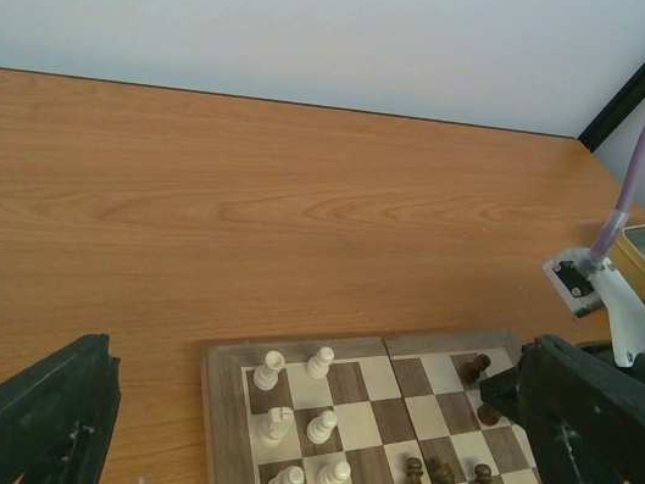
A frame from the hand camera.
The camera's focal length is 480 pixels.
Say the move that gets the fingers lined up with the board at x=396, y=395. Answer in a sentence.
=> To aim the arm at the board at x=396, y=395, jog it 6.0 cm to the right and 21.8 cm down.
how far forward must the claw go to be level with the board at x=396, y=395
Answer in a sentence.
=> The fingertips would come level with the board at x=396, y=395 after a forward move of 19.1 cm.
